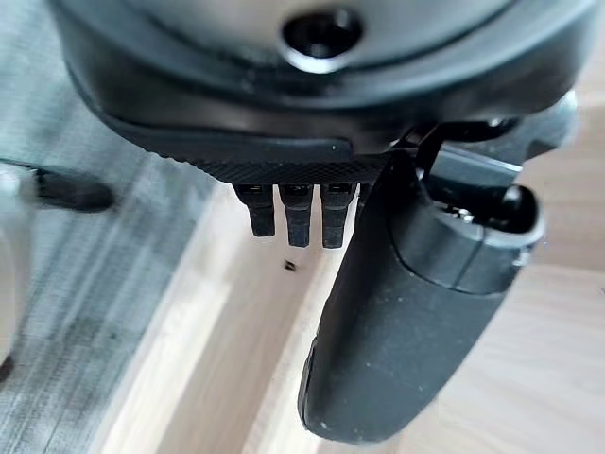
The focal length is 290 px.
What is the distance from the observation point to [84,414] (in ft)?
1.801

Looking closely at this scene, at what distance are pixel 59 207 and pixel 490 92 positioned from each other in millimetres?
692

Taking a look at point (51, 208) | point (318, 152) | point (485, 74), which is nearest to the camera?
point (485, 74)

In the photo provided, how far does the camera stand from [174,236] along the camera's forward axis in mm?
629

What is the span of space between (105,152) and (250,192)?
59.7 cm

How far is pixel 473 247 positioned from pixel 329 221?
11.0 cm

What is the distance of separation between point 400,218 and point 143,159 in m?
0.664

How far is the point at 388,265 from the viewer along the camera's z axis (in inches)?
2.38

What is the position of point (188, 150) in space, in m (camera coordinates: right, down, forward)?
(-0.029, -0.019, 0.064)

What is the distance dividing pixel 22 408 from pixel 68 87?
23.32 inches

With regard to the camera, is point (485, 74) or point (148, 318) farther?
point (148, 318)

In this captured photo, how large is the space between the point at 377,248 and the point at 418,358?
0.093ft

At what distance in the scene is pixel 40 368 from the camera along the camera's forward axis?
1.741 feet

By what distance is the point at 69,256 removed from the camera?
540 mm

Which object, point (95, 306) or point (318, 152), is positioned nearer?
point (318, 152)

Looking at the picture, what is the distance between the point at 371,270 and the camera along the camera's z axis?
6.4cm

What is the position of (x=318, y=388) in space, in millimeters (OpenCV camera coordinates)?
(1, 41, 78)

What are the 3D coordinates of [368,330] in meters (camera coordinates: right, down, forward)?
(0.012, 0.022, 0.067)

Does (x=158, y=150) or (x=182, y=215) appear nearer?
(x=158, y=150)

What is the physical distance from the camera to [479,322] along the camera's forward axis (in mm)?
61

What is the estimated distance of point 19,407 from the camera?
50.3 cm

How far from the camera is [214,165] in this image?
8.1 cm

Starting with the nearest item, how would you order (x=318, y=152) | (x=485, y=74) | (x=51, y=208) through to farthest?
1. (x=485, y=74)
2. (x=318, y=152)
3. (x=51, y=208)
